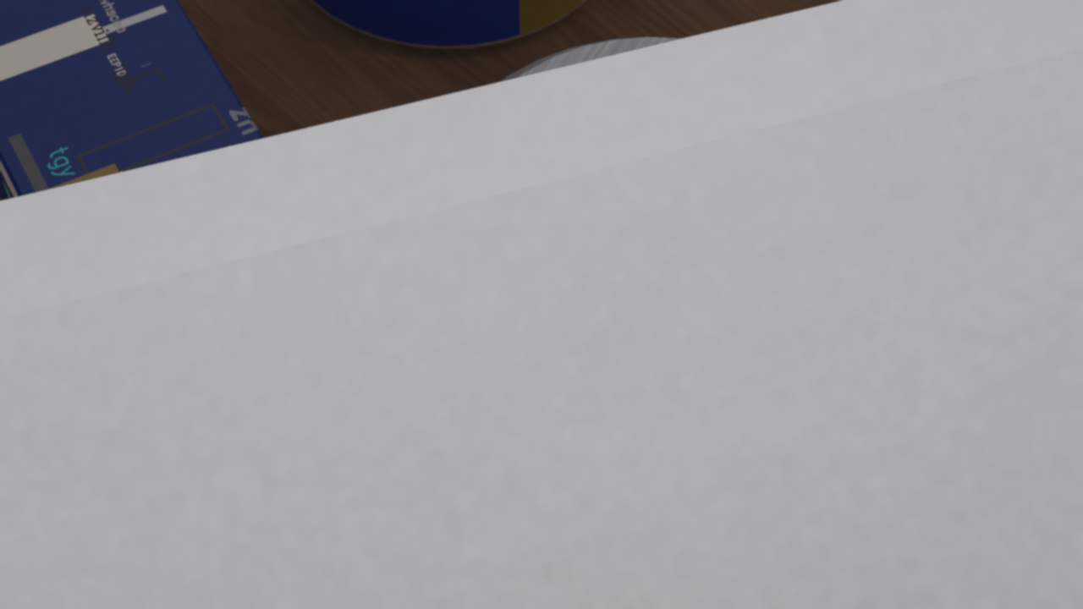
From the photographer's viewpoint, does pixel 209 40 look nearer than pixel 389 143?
No

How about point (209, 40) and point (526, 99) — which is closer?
point (526, 99)

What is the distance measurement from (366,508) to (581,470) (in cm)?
2.0

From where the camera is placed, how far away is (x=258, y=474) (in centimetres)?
15.3

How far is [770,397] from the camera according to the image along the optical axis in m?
0.17

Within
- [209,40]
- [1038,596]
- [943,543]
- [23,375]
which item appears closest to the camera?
[23,375]

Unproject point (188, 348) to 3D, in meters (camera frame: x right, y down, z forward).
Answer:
(-0.026, 0.003, 0.137)

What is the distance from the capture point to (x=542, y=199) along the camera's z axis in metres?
0.14

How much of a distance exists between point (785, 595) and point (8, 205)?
0.10m

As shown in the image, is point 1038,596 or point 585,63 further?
point 1038,596

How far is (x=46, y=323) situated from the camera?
130mm

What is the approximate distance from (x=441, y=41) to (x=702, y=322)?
29.5 cm

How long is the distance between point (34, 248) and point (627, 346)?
0.05 metres

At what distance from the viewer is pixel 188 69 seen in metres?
0.39

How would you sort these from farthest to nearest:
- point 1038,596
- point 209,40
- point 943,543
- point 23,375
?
point 209,40
point 1038,596
point 943,543
point 23,375

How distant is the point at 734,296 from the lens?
155mm

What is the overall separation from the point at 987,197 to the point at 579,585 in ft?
0.19

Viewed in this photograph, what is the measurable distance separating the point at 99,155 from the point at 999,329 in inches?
9.54

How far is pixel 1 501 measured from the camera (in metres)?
0.14

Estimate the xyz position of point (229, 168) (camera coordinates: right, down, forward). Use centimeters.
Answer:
(-2.3, -1.0, 13.6)

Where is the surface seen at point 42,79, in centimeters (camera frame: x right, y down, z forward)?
(-10.3, -4.6, 38.7)

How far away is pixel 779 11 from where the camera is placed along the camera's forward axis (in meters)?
0.46

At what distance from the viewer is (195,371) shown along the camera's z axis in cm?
13.9
